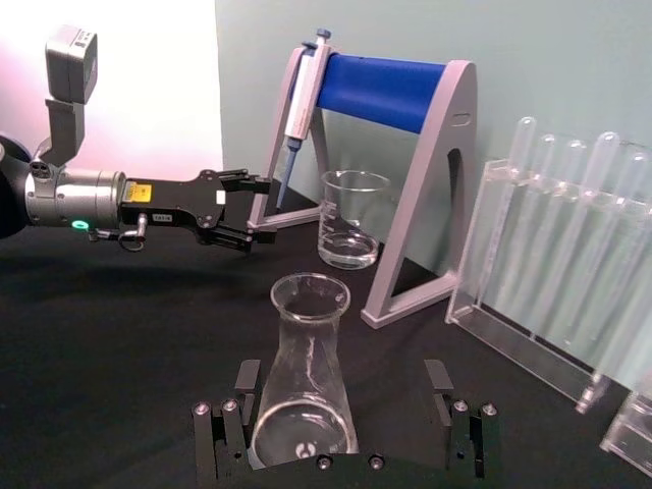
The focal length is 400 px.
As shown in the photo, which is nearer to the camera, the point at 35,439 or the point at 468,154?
the point at 35,439

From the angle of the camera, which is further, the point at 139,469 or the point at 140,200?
the point at 140,200

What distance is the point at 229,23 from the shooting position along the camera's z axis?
0.914 m

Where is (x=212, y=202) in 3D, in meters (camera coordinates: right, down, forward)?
(-0.110, -0.042, 0.398)

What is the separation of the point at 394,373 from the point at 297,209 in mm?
412

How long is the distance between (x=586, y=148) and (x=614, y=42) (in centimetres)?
10.2

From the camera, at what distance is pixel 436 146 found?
37.7 cm

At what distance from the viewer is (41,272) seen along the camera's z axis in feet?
1.594

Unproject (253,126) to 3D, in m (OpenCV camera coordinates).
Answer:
(-0.162, -0.272, 0.925)

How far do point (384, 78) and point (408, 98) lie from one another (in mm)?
44

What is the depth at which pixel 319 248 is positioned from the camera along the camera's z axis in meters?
0.564

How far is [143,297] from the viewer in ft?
1.484

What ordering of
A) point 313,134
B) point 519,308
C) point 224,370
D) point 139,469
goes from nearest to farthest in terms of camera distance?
point 139,469 < point 224,370 < point 519,308 < point 313,134

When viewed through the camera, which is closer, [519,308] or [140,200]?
[140,200]

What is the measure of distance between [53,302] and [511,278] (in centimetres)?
51.3

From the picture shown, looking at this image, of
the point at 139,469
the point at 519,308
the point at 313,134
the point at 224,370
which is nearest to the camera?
the point at 139,469

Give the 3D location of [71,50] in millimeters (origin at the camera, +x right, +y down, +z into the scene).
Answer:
(-170, -131, 268)

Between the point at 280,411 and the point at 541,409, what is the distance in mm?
251

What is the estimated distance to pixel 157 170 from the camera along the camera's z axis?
1.047 meters

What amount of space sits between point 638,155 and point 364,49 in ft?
1.319

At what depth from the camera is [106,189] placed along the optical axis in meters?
0.362

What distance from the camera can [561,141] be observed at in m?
0.334

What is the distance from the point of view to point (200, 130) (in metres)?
1.058
